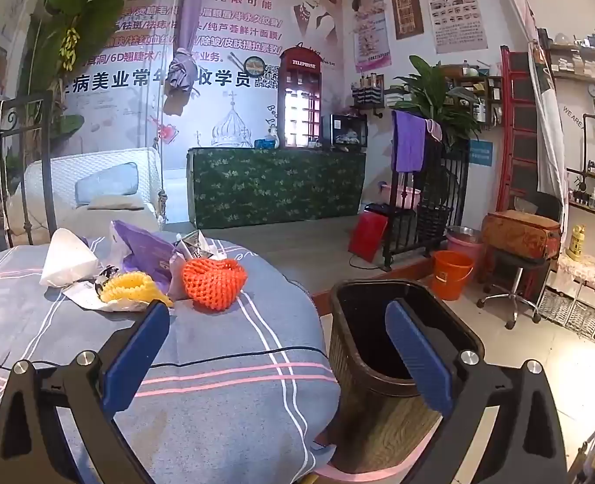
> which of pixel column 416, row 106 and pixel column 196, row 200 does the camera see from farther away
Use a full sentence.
Comparing pixel column 196, row 200 and pixel column 416, row 106, the more distant object is pixel column 196, row 200.
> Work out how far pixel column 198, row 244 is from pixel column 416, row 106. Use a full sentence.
As the crow flies, pixel column 198, row 244 to pixel column 416, row 106 is 2.13 metres.
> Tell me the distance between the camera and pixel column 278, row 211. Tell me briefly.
Pixel column 278, row 211 sits 2.50 metres from the camera.
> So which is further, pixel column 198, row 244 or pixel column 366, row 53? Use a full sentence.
Seen from the camera, of pixel column 198, row 244 and pixel column 366, row 53 the further one is pixel column 366, row 53.
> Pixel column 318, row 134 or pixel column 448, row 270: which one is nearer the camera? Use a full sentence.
When pixel column 318, row 134 and pixel column 448, row 270 are compared by distance to the camera, the closer is pixel column 448, row 270.
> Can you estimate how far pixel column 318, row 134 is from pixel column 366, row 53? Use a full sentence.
Between pixel column 366, row 53 and pixel column 318, row 134, the distance is 1.21 metres.
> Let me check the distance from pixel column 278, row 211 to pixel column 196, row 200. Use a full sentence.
Taking depth into account, pixel column 278, row 211 and pixel column 196, row 200 are 0.76 metres apart.
